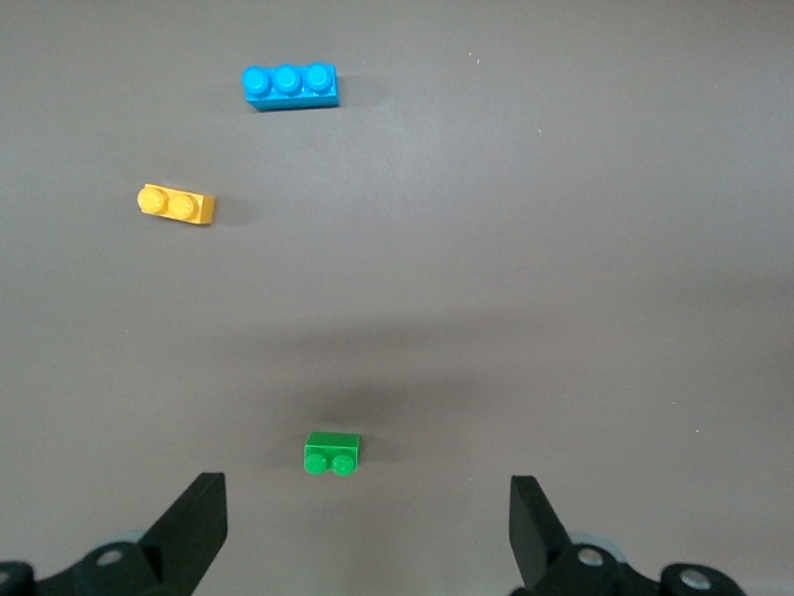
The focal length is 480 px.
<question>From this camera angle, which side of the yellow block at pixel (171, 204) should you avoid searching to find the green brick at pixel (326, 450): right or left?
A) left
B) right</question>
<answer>A)</answer>
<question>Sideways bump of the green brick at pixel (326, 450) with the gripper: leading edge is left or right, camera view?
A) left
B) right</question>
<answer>A)</answer>
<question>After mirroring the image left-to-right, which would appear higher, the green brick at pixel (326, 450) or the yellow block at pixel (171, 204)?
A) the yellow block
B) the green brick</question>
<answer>A)</answer>
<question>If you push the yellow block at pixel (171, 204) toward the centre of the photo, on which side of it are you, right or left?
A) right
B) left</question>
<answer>B)</answer>
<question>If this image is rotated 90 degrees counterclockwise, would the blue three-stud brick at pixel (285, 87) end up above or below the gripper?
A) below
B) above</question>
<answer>A)</answer>
